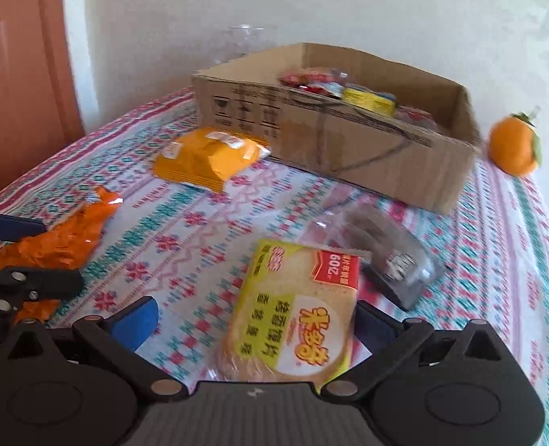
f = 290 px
Could you estimate how far the yellow bread pack at column 293, row 318 is from the camera?
A) 12.9 cm
B) 19.8 cm
C) 46.6 cm
D) 30.4 cm
A
How far does the camera sit from the spot at pixel column 203, row 219?
A) 12.9 cm
B) 20.4 cm
B
From the camera, how far is the spot at pixel column 386, row 438?
A) 4.0 cm
B) 2.4 cm
C) 0.9 cm
D) 1.5 cm
A
Give me the depth of the spot at pixel column 112, row 76.
A) 48.4 cm
B) 69.3 cm
B
Report the depth value at the spot at pixel column 322, row 115.
A) 20.8 cm
B) 38.2 cm
C) 70.3 cm
D) 11.3 cm
A
